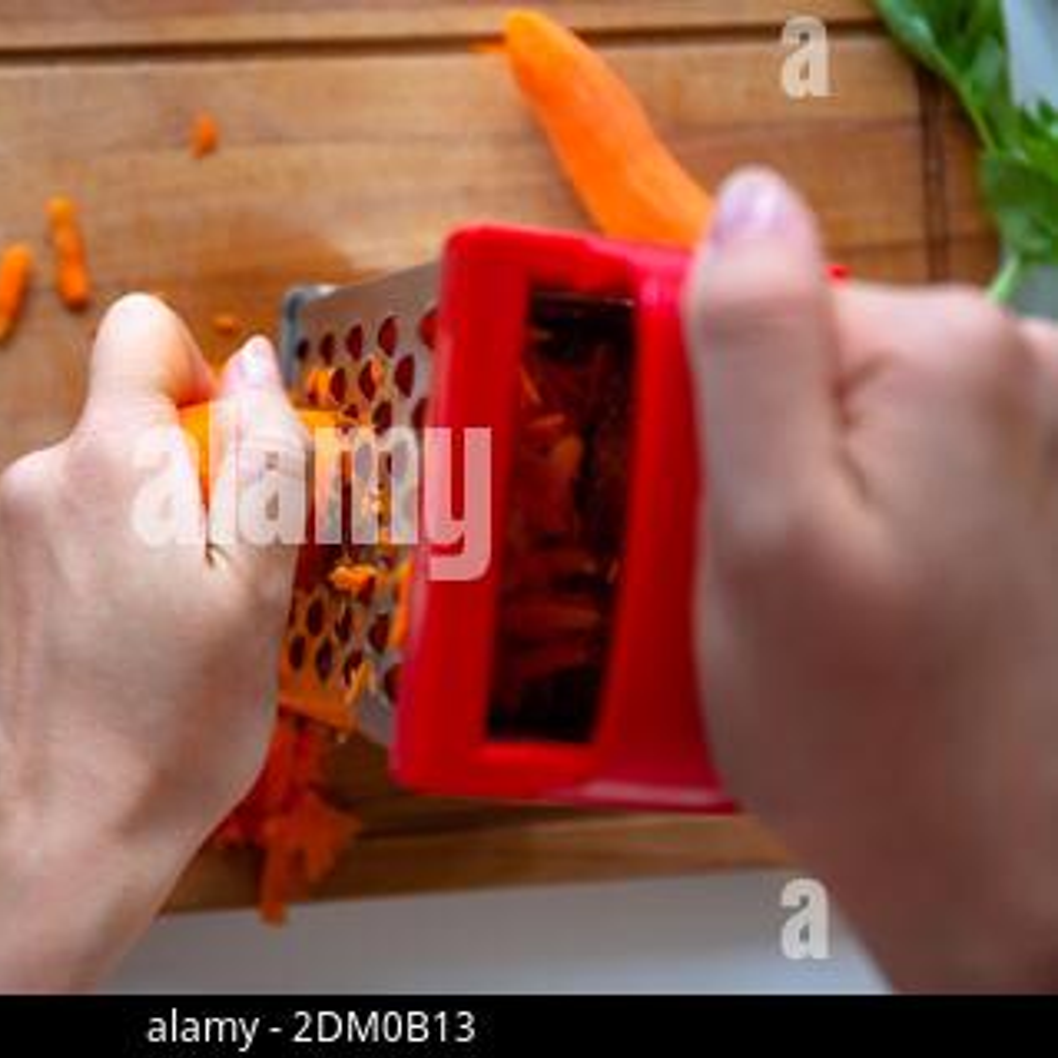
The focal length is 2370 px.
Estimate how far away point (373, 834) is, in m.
0.620
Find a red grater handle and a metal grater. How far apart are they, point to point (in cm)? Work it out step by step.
Red grater handle: at (651, 545), depth ≈ 41.2 cm
Metal grater: at (459, 618), depth ≈ 43.3 cm
Offset across the image ≈ 3.5 cm
Depth offset = 43.3 − 41.2 = 2.1 cm
Distance = √(offset across the image² + depth offset²) = √(3.5² + 2.1²) = 4.1 cm
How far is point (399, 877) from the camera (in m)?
0.620
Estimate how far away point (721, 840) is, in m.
0.632
